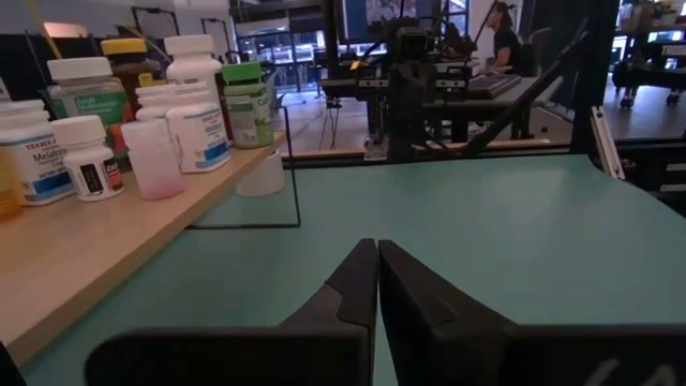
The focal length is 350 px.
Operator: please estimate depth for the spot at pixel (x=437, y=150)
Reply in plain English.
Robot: The range from the camera to the spot at pixel (x=437, y=150) is 750 mm.
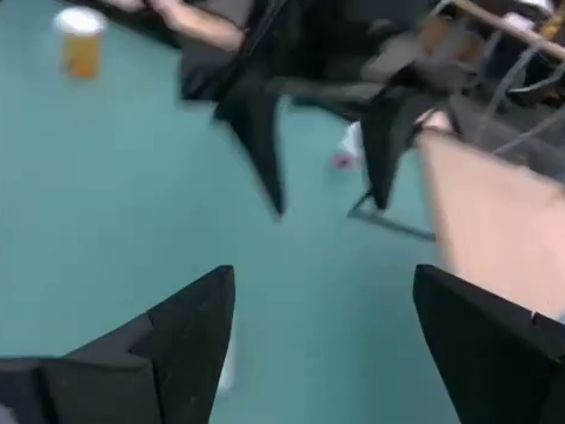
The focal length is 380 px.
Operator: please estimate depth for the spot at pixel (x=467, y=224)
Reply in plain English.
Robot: The range from the camera to the spot at pixel (x=467, y=224) is 318 mm.
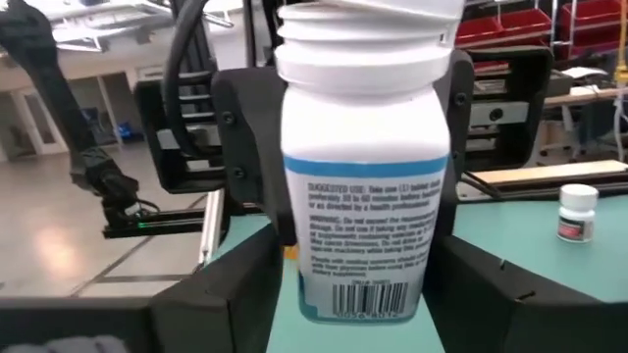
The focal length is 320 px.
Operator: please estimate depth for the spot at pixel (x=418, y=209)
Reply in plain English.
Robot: The range from the camera to the spot at pixel (x=418, y=209) is 73 mm.
